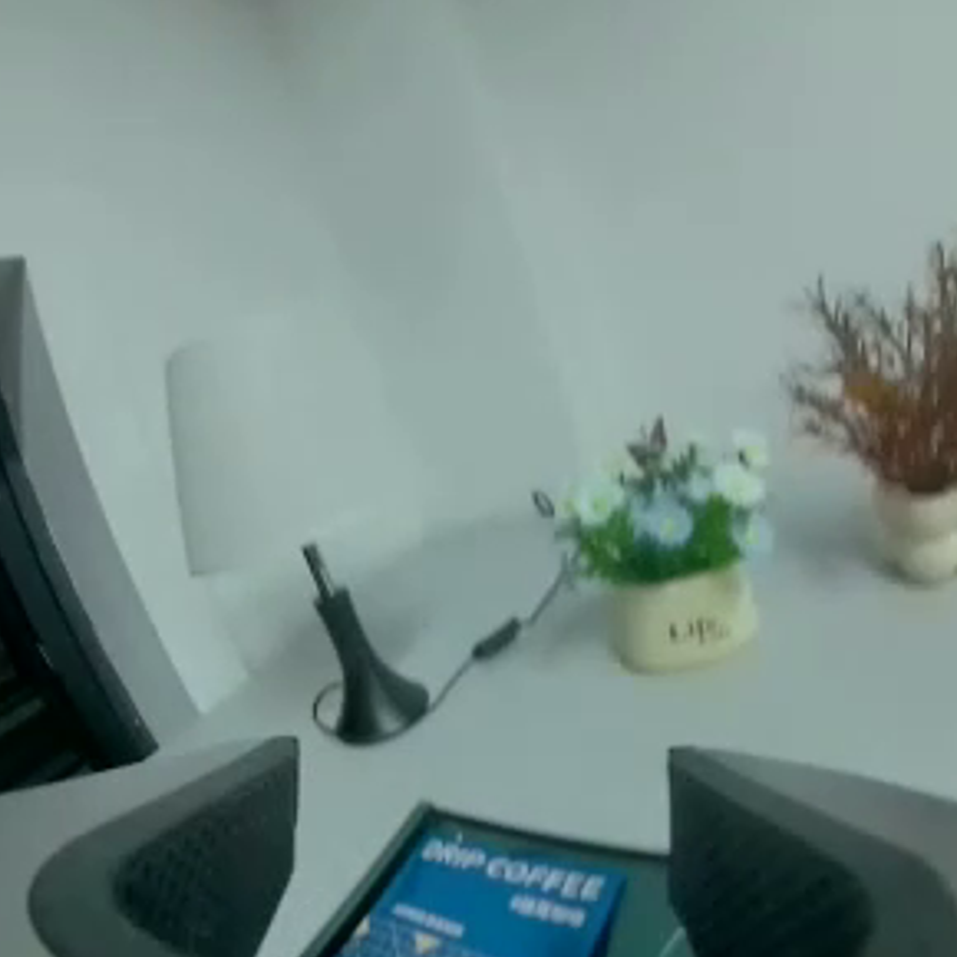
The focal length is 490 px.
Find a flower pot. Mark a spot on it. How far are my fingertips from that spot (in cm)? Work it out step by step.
Where the fingertips would meet: at (449, 742), depth ≈ 10.7 cm
Flower pot: at (681, 625), depth ≈ 36.7 cm
Ahead = object depth − fingertip depth = 36.7 − 10.7 = 26.0 cm
Right of the fingertips ≈ 16.4 cm
Down from the fingertips ≈ 3.7 cm
Total distance = √(ahead² + right² + down²) = √(26.0² + 16.4² + 3.7²) = 31.0 cm
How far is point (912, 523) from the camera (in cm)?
33.8
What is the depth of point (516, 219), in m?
0.761
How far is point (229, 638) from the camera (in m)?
0.620
